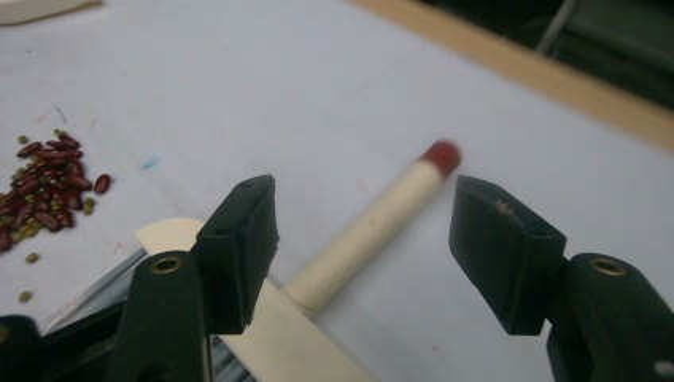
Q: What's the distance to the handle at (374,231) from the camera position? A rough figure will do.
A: 0.20 meters
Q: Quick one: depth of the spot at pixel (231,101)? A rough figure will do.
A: 0.27 meters
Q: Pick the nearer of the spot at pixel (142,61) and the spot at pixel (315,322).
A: the spot at pixel (315,322)
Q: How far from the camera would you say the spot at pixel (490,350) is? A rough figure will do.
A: 0.17 meters
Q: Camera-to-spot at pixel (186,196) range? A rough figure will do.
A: 0.21 meters
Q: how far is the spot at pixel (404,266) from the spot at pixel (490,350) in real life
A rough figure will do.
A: 0.06 meters
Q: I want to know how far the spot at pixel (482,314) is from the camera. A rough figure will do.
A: 0.18 meters
